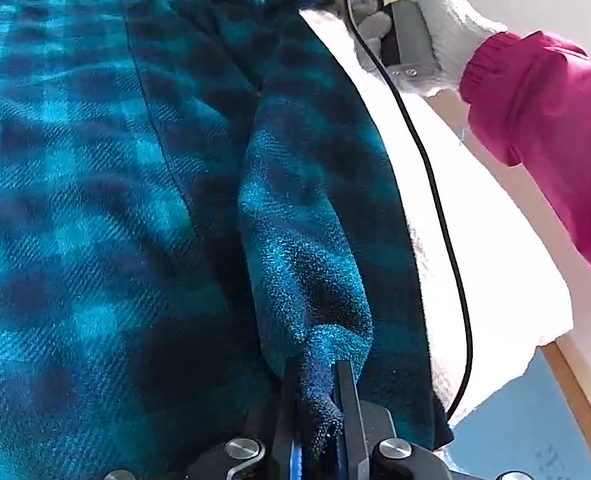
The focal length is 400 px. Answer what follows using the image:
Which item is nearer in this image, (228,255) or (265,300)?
(265,300)

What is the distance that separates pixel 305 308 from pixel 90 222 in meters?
0.12

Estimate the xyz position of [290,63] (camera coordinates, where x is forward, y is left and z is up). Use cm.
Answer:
(22.6, 0.4, 10.7)

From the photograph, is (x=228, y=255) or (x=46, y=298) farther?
(x=228, y=255)

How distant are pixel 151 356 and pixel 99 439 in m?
0.04

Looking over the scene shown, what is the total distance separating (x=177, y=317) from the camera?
0.17 m

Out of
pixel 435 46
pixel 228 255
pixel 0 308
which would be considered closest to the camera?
pixel 0 308

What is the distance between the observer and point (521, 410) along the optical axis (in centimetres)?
68.6

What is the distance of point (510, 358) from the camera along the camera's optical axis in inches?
12.10

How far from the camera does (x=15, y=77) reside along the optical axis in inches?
8.91

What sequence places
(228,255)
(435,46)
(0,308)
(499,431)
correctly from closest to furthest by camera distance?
(0,308) → (228,255) → (435,46) → (499,431)

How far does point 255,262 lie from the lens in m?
0.15

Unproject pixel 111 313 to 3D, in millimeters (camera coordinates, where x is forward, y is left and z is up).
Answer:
(156, 79, -30)

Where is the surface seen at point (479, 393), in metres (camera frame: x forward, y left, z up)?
(0.271, -0.143, -0.118)

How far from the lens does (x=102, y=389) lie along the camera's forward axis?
13.6 centimetres

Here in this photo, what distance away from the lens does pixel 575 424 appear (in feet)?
2.42

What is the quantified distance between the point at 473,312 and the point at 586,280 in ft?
2.64

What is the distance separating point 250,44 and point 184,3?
4.15 inches

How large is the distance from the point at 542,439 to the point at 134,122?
91.5 cm

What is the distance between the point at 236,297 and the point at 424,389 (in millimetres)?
93

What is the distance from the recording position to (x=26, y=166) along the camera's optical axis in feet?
0.61

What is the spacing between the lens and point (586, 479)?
63.9 cm

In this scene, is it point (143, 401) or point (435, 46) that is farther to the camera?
point (435, 46)
